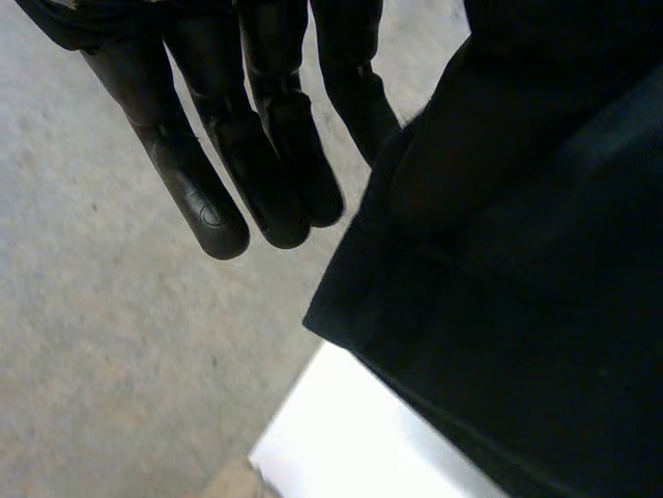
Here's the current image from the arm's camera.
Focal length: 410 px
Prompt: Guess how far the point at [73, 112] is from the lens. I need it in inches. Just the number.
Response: 18.3

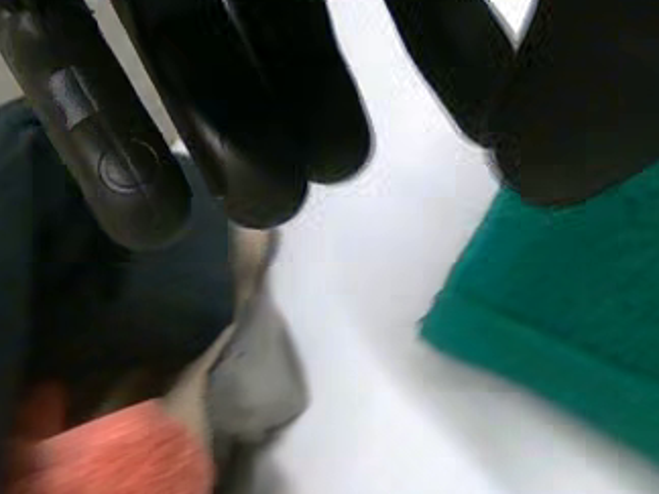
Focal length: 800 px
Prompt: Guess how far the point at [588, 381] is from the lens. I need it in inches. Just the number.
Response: 7.4

